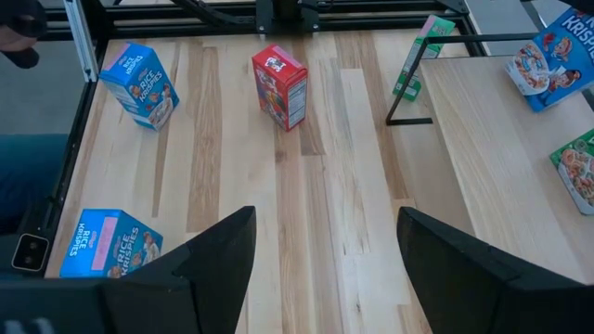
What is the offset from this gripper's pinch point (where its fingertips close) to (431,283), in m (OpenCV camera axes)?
(0.026, 0.014, -0.026)

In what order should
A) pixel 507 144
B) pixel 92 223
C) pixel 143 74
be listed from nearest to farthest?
pixel 92 223 < pixel 507 144 < pixel 143 74

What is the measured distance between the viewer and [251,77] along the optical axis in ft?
1.876

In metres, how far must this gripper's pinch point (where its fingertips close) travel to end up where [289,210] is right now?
0.354

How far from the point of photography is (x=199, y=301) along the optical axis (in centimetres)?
6.0

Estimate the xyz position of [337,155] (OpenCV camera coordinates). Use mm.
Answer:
(62, -23, 502)

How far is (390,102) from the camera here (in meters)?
0.553

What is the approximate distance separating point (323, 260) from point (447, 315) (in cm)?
36.3

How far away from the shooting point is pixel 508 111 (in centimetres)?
36.4

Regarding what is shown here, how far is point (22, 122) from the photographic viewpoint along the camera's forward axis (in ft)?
4.831

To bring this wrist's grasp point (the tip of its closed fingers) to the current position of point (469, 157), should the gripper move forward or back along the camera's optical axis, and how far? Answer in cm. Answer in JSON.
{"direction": "forward", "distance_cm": 22.7}

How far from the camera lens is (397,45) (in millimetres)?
617

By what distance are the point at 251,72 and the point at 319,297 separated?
0.417 m

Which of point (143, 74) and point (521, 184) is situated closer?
point (521, 184)

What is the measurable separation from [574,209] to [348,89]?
14.72 inches

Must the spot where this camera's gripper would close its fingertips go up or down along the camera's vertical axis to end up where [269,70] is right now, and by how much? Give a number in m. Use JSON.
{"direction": "up", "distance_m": 0.156}

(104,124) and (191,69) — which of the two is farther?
(191,69)

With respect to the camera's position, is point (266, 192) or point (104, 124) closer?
point (266, 192)

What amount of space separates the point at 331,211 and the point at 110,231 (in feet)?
0.945

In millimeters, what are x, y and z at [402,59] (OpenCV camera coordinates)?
(205, -220, 601)

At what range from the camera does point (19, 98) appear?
60.48 inches

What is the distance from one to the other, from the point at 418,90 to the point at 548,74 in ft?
0.667

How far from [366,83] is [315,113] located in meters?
0.123

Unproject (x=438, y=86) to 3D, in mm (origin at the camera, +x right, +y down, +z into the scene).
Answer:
(175, -104, 378)

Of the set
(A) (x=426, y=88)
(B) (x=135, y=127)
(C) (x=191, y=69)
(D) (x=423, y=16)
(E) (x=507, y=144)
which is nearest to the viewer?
(E) (x=507, y=144)

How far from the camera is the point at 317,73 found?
1.903ft

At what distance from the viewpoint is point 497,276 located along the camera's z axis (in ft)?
0.195
